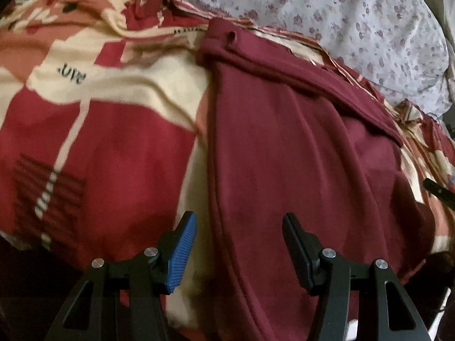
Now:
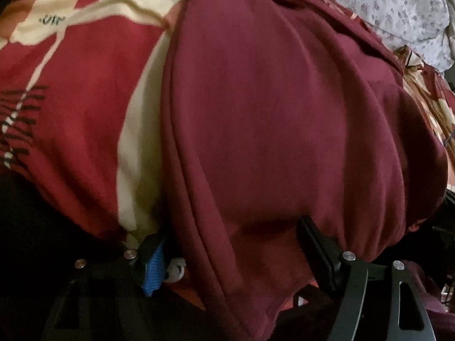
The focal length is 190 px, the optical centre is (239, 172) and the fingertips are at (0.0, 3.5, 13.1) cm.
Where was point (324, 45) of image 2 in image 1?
[334, 145]
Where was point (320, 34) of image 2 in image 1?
[331, 131]
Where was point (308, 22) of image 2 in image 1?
[322, 117]
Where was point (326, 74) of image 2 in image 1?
[335, 179]
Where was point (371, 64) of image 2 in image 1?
[373, 146]
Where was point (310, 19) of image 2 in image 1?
[324, 112]
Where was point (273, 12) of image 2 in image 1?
[291, 107]
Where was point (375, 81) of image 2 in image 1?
[376, 169]
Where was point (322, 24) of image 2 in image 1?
[334, 116]
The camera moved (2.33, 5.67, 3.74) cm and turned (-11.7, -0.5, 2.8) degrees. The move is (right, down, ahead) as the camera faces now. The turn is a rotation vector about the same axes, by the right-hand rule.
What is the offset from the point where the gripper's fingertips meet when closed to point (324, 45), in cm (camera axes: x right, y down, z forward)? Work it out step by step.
In image 1: (334, 145)
Lens distortion: too large to triangulate
Estimated depth ≈ 14.1 cm
Right of the camera ≈ 8.3 cm
Down from the camera ≈ -12.5 cm
From the fingertips = (right, down, depth) - fingertips = (8.3, -12.5, 14.1) - (0.0, 3.5, 13.1) = (8.3, -16.0, 1.0) cm
Between the fingers? no
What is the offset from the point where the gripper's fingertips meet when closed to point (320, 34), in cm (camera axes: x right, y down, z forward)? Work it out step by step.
In image 1: (331, 131)
Lens distortion: too large to triangulate
Estimated depth ≈ 14.1 cm
Right of the camera ≈ 8.2 cm
Down from the camera ≈ -14.0 cm
From the fingertips = (right, down, depth) - fingertips = (8.2, -14.0, 14.1) - (0.0, 3.5, 13.1) = (8.2, -17.5, 1.0) cm
Between the fingers? no
